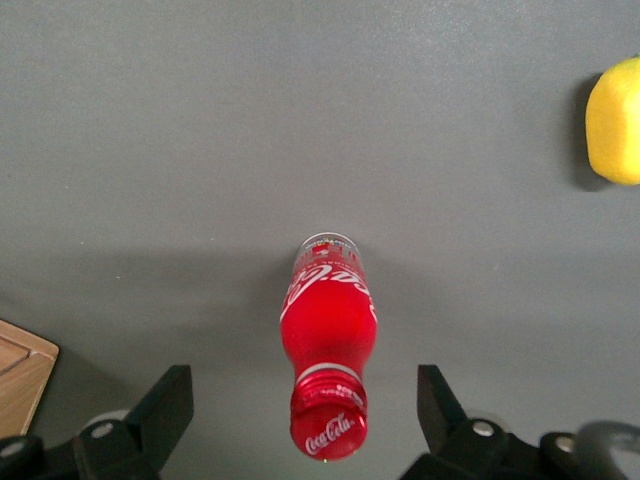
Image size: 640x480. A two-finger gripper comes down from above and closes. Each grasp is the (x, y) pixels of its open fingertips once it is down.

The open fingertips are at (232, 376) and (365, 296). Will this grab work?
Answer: No

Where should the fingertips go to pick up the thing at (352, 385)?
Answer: [[266, 365], [389, 363]]

